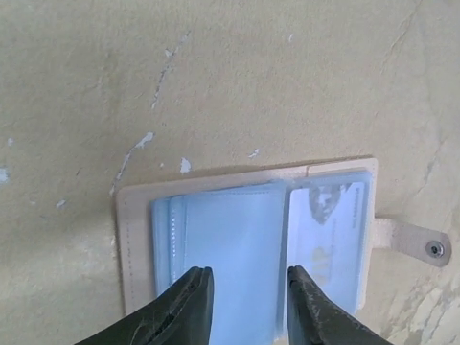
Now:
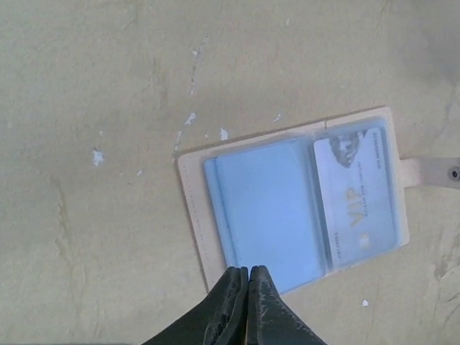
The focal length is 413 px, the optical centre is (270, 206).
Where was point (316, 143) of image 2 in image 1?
[294, 192]
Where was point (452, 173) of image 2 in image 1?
[431, 248]
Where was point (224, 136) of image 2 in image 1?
[185, 168]
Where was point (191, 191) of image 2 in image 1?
[128, 234]
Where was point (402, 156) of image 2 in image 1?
[376, 214]
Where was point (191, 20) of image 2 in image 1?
[171, 8]
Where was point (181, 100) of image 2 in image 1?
[137, 113]
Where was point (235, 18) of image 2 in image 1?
[228, 19]
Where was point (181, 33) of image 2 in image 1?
[154, 22]
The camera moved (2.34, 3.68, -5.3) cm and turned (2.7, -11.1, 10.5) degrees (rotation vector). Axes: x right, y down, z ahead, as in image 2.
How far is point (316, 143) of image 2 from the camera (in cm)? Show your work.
Match in image 1: (294, 192)
Lens distortion: small
Without the rotation = (294, 192) rotated by (-2.7, 11.1, -10.5) degrees = (374, 200)
Shift in x = 374 - 316 = 58 px
Pixels from centre = 374 - 270 = 104 px
Depth = (focal length · move right - pixels from centre · move ahead) / shift = (413 · 2.34 - 104 · (-5.3)) / 58 = (966.42 - (-551.2)) / 58 = 1517.62 / 58 = 26.2 cm
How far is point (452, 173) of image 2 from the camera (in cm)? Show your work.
Match in image 1: (431, 248)
Lens distortion: small
Without the rotation = (431, 248) rotated by (-2.7, 11.1, -10.5) degrees = (540, 232)
Shift in x = 540 - 452 = 88 px
Pixels from centre = 540 - 270 = 270 px
Depth = (focal length · move right - pixels from centre · move ahead) / shift = (413 · 2.34 - 270 · (-5.3)) / 88 = (966.42 - (-1431)) / 88 = 2397.42 / 88 = 27.2 cm
